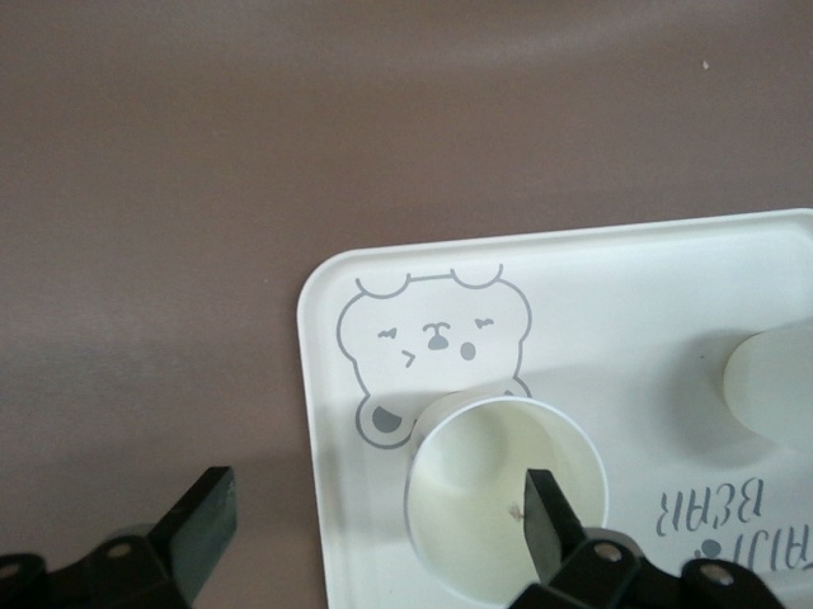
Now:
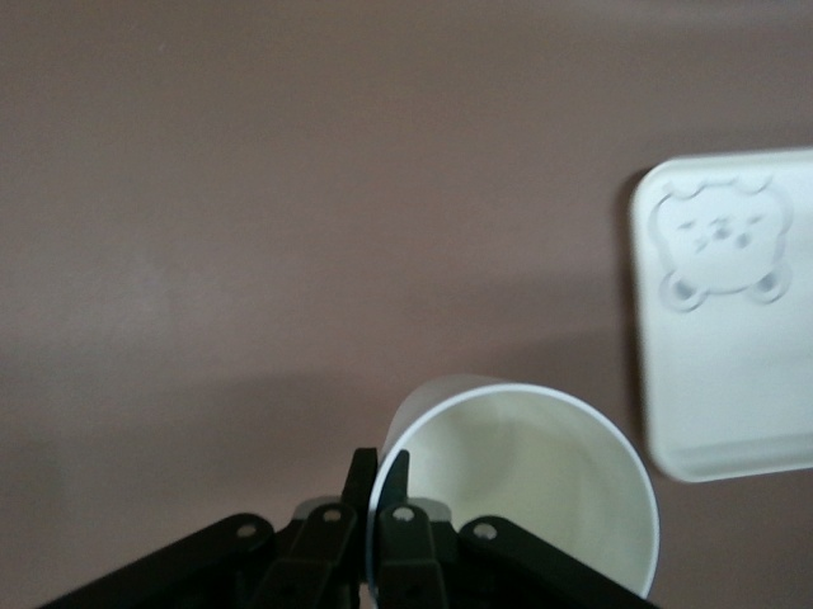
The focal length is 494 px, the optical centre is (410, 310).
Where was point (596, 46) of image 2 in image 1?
[264, 104]
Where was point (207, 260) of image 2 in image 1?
out of view
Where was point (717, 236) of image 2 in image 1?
[431, 345]
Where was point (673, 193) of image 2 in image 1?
[368, 290]
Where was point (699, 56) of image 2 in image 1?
[403, 113]
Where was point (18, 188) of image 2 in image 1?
out of view
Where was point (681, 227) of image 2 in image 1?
[382, 335]
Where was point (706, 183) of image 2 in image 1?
[414, 276]
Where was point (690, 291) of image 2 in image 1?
[398, 419]
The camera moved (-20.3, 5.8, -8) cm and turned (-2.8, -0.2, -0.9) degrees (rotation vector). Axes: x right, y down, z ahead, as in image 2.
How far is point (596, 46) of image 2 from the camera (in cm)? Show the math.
Same point in image 1: (264, 104)
Lens distortion: small
With the camera's turn undone = (264, 104) rotated by (2.8, 0.2, 0.9) degrees = (266, 73)
Parallax in x = 266 − 596 = -330 px
Pixels from centre = 266 − 410 = -144 px
Depth = (focal length × move right − pixels from centre × move ahead) ÷ parallax = (494 × (-20.3) − (-144) × (-8)) ÷ (-330) = (-10028.2 − 1152) ÷ (-330) = -11180.2 ÷ (-330) = 33.9 cm
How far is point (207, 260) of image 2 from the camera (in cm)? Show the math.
Same point in image 1: out of view, so can't triangulate
Depth by eye ≈ 31.9 cm
